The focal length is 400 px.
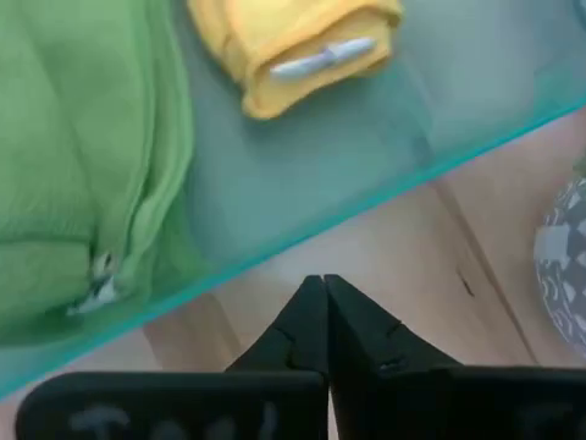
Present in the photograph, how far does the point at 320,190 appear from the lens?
0.157 metres

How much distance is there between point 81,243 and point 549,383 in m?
0.109

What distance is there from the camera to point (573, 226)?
0.447 ft

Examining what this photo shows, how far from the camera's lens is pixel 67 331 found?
0.394 feet

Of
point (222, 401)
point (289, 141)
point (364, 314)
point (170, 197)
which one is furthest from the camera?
point (289, 141)

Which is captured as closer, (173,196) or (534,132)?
(173,196)

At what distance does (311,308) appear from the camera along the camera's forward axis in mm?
82

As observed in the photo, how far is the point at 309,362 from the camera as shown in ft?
0.200

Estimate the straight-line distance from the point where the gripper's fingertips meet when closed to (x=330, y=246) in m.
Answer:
0.046

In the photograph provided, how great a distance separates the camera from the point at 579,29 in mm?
187

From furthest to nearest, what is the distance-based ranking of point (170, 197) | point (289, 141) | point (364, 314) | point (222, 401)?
point (289, 141), point (170, 197), point (364, 314), point (222, 401)

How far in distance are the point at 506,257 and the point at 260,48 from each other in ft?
0.415

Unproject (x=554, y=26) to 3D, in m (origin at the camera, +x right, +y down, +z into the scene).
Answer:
(0.120, -0.089, 0.185)

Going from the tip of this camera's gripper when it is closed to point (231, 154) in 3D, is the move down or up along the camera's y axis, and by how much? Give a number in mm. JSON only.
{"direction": "up", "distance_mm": 44}

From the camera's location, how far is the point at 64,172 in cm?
10.9

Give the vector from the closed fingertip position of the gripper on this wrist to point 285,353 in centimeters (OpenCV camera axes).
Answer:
(-0.8, 0.2, -4.6)

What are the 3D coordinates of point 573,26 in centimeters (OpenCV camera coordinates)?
(12.9, -8.9, 18.6)

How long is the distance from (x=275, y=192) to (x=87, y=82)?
0.075 metres

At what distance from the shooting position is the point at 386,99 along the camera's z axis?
0.166m

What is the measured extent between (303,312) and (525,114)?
0.152m

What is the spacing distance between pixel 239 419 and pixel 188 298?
0.369ft

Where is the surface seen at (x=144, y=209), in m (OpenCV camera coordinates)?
(-0.046, -0.003, 0.121)

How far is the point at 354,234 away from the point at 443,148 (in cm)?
5.4

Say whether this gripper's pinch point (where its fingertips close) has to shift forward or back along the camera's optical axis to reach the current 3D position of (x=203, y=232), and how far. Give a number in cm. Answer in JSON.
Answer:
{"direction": "forward", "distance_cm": 3.8}

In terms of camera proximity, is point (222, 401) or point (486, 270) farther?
point (486, 270)

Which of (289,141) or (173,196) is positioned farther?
(289,141)

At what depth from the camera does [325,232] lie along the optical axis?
155 millimetres
